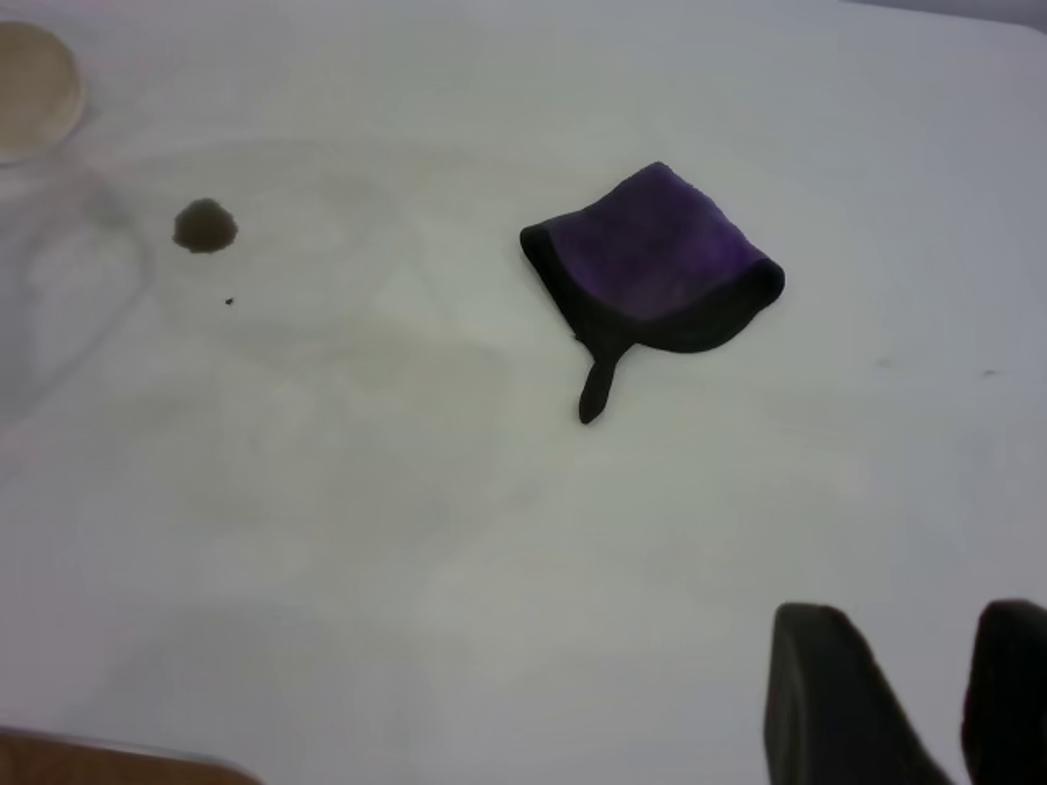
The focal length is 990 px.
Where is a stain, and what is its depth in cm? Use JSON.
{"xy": [205, 224], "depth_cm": 59.5}
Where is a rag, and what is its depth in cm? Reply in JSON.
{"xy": [655, 264], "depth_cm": 57.6}
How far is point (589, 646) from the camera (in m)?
0.473
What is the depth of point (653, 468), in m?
0.523
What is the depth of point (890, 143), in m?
0.652
